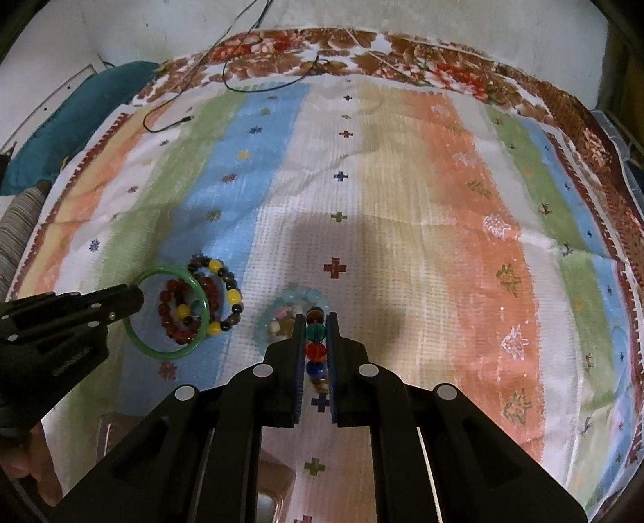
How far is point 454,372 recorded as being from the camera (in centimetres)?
17.7

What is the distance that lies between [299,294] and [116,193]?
0.362m

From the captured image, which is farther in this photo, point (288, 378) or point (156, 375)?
point (156, 375)

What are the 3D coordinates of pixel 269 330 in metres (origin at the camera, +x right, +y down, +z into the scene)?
(-0.044, 0.057, 0.200)

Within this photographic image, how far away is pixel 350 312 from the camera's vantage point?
20.5 centimetres

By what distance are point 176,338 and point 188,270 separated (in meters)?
0.071

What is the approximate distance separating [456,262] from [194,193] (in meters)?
0.314

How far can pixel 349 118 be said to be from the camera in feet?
1.170

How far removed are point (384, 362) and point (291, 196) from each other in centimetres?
19.1

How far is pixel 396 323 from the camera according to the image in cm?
19.8

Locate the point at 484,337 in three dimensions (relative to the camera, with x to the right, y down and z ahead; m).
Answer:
(0.150, 0.070, 0.189)

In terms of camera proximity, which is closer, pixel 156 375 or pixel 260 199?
pixel 156 375

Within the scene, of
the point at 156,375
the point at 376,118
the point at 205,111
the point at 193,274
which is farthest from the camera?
the point at 205,111

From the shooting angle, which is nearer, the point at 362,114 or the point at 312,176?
the point at 312,176

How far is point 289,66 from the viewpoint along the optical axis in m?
0.492

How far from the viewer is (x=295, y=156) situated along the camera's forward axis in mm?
310

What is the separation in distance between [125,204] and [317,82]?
441mm

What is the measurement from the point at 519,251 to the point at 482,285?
0.084m

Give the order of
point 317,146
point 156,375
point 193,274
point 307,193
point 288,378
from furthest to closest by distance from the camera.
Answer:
point 317,146
point 307,193
point 193,274
point 156,375
point 288,378

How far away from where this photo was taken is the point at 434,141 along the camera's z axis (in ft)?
1.065

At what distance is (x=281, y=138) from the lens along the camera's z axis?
13.11 inches

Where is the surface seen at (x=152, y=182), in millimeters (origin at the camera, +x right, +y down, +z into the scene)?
(-257, -121, 305)

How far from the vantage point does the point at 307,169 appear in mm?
295
